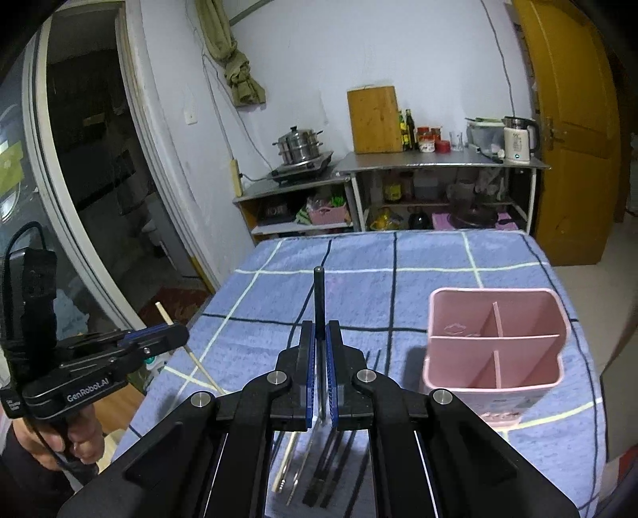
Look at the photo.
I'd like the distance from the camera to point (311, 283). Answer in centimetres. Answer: 51.2 centimetres.
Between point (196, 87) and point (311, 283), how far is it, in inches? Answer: 54.8 inches.
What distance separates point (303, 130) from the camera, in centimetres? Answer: 124.2 centimetres.
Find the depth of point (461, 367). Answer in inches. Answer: 8.1 inches.
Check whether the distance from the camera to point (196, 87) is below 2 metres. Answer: Yes.
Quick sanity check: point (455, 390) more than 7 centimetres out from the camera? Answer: Yes.
